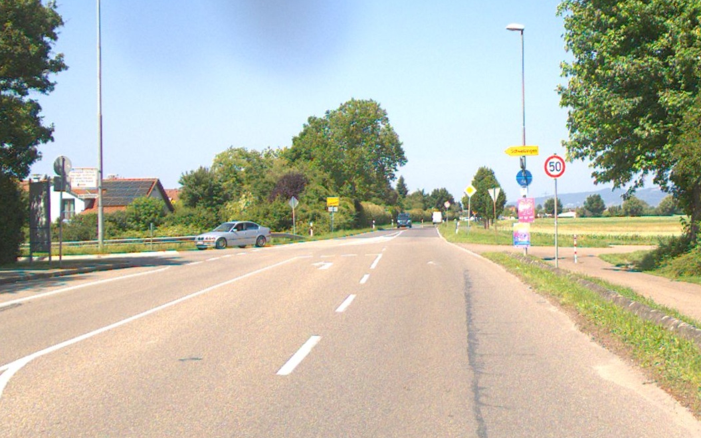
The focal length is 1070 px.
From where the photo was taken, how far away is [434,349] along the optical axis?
11588mm

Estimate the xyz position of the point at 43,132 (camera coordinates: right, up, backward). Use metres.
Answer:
(-9.89, 2.67, -36.18)

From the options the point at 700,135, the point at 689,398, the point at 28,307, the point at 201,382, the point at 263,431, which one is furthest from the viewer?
the point at 700,135

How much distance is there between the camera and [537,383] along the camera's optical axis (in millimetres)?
9342

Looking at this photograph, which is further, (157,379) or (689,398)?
(157,379)

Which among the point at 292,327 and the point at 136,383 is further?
the point at 292,327

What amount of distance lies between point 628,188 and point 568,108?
4.08m

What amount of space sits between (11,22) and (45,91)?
4.33 meters

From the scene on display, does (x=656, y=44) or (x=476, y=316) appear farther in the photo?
(x=656, y=44)

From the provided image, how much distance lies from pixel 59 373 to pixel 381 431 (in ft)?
14.4

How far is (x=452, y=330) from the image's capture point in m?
13.3

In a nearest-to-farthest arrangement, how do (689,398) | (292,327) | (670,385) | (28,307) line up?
(689,398), (670,385), (292,327), (28,307)

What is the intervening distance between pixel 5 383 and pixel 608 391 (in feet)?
17.6

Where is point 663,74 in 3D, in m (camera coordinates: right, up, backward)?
(9.40, 4.15, -31.47)

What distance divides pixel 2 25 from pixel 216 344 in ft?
76.9

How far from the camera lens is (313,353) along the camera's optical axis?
37.1 ft

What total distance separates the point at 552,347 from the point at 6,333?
7458 mm

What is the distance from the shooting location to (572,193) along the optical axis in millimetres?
27960

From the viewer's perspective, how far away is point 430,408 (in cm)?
811

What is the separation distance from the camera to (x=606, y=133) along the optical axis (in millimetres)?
33141

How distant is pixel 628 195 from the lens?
3481cm

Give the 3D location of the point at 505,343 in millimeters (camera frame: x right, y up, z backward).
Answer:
(1760, -1352, -12103)

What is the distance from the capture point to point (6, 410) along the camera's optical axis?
8.63 m
